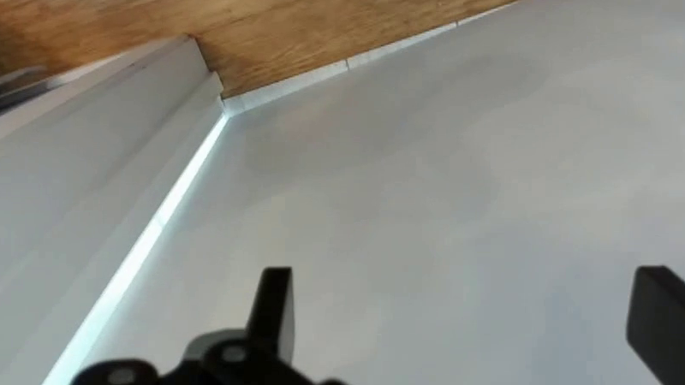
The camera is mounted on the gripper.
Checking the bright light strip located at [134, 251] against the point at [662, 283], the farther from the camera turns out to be the bright light strip located at [134, 251].
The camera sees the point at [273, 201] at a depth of 62.9 centimeters.
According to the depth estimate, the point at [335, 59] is 114.6 centimeters from the camera.
